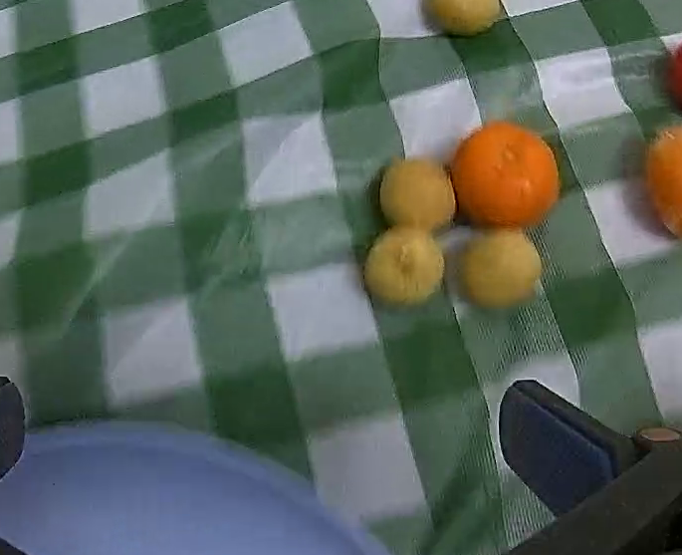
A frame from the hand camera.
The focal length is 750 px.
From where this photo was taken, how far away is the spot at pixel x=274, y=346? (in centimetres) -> 24.9 cm from the camera.
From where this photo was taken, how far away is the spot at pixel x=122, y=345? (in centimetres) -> 23.9 cm from the camera.
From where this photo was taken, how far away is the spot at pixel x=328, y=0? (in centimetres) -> 28.8 cm from the camera.
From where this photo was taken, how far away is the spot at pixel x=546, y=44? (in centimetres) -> 28.2 cm from the camera.
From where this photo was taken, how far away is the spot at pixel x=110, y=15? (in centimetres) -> 29.9 cm from the camera.
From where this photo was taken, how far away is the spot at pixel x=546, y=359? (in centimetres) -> 24.0 cm from the camera.
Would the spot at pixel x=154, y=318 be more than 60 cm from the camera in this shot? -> no
